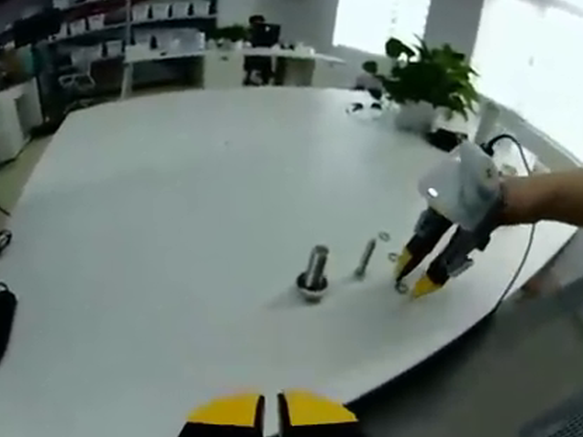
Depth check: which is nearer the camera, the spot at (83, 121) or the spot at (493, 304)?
spot at (493, 304)
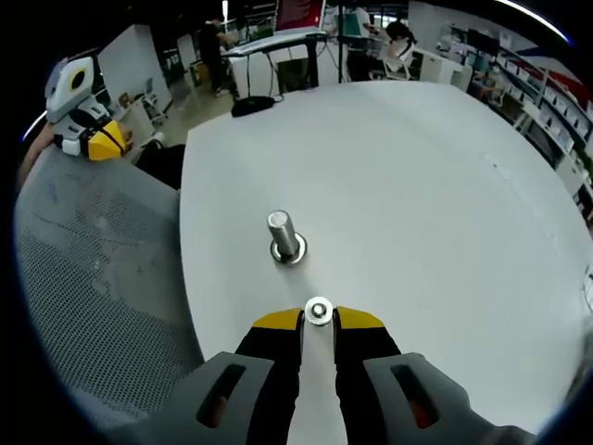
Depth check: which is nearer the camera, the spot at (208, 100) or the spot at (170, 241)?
spot at (170, 241)
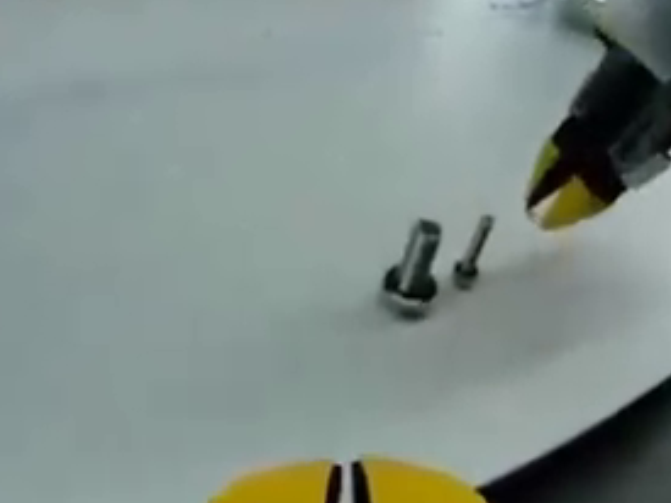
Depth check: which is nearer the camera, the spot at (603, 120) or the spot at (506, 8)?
spot at (603, 120)
